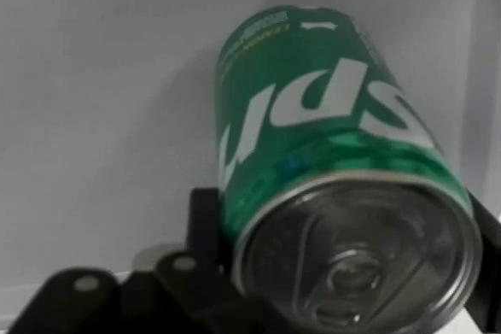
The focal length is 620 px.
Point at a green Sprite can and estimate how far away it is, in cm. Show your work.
Position in the image: (350, 228)
Endpoints: (235, 244), (421, 123)
Size in pixels = √((421 - 235)² + (244 - 123)²) = 222 px
Physical size ≈ 5.4 cm
Depth = focal length · physical size / size in pixels = 620 · 5.4 / 222 = 15.1 cm
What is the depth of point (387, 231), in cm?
13.9
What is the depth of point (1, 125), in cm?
30.7
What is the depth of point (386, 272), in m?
0.143
